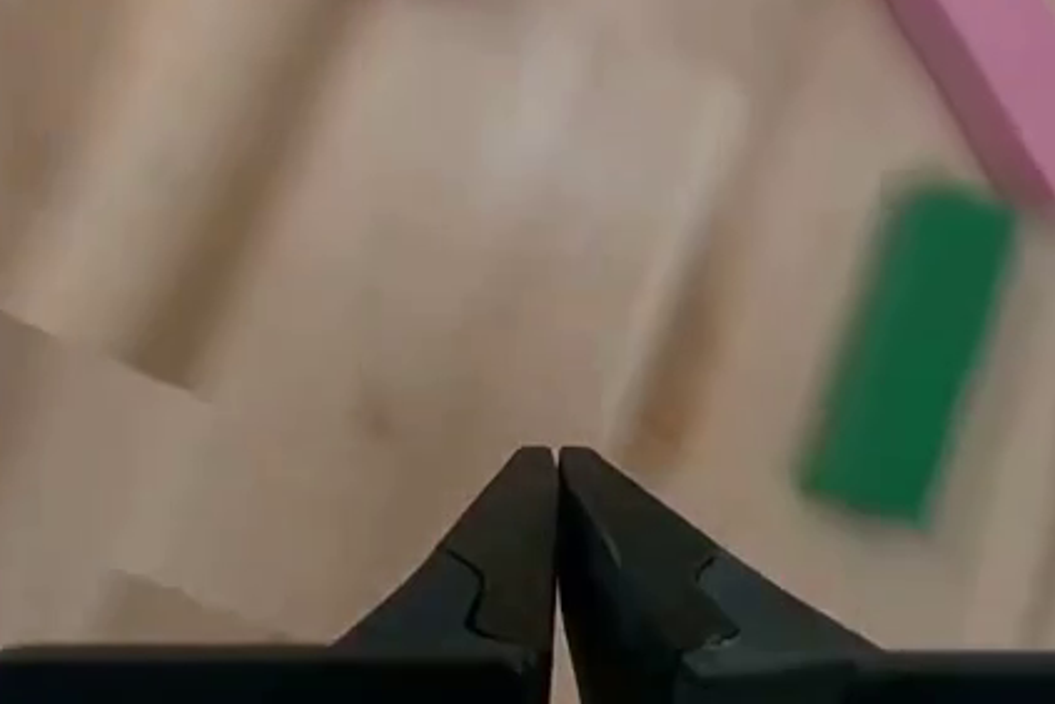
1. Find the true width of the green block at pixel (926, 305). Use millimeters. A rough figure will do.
29
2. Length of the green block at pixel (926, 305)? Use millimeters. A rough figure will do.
77
